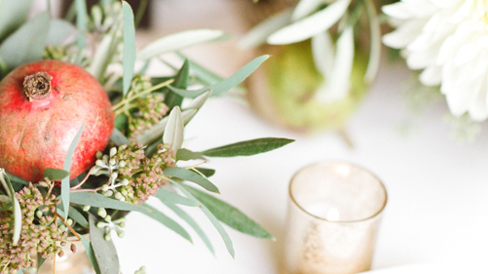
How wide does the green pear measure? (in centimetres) ~6.6 cm.
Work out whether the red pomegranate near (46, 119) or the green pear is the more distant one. The green pear.
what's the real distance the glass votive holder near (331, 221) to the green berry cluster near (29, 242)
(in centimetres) ~17.4 cm.
